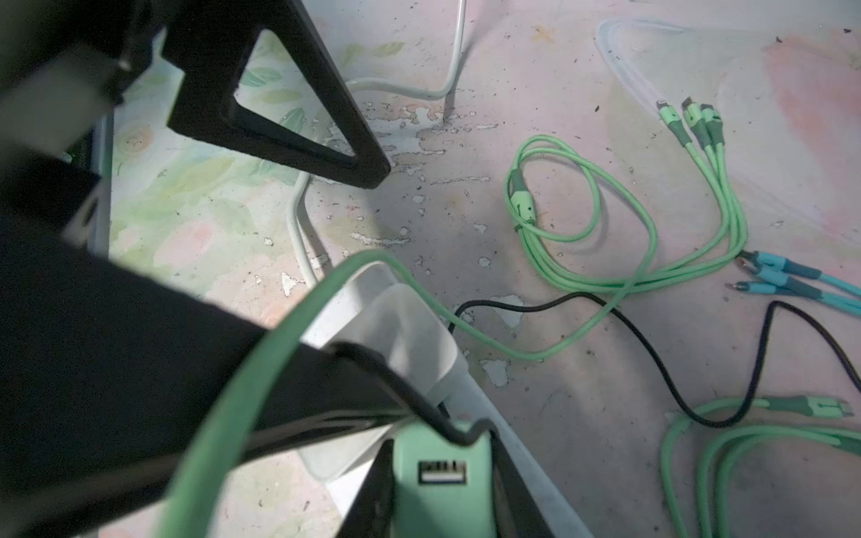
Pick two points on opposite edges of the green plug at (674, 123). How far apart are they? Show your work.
Actual span: about 3.7 cm
Edges: (660, 101), (687, 143)
Span in pixels = sqrt((687 - 660)^2 + (143 - 101)^2) = 50 px
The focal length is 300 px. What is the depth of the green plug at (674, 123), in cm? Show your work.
Depth = focal length * actual span / span in pixels = 300 * 3.7 / 50 = 22.2 cm
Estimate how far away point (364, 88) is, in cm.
25.4
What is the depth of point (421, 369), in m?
0.087
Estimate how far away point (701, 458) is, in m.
0.150
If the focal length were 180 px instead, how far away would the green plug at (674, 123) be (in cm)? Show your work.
Depth = focal length * actual span / span in pixels = 180 * 3.7 / 50 = 13.3 cm
